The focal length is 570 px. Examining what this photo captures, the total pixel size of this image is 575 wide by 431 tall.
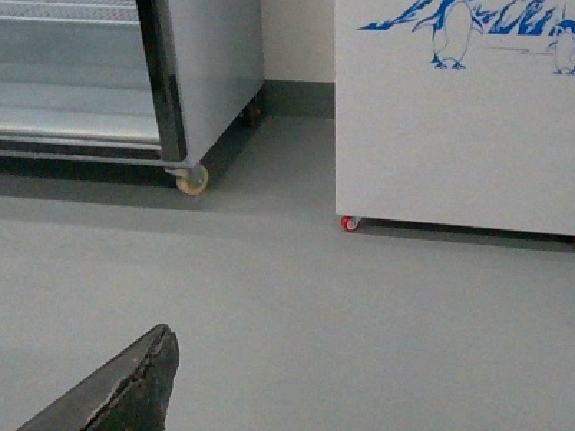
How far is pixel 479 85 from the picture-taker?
809 millimetres

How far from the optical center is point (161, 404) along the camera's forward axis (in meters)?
0.095

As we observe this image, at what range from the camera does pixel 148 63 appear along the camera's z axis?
3.087 feet

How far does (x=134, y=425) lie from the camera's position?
85 millimetres

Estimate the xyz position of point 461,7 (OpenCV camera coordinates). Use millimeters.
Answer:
(238, -286, 769)

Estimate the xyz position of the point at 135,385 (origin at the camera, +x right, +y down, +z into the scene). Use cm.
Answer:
(-2.2, 2.5, 8.5)

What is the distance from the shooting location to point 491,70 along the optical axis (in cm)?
79.6

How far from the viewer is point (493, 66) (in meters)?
0.792

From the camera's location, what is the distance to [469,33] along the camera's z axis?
0.781 m

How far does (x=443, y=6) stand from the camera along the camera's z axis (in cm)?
77.4

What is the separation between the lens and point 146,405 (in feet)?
0.291

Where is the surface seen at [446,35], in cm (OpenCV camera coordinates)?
(22.4, -25.4, 79.1)
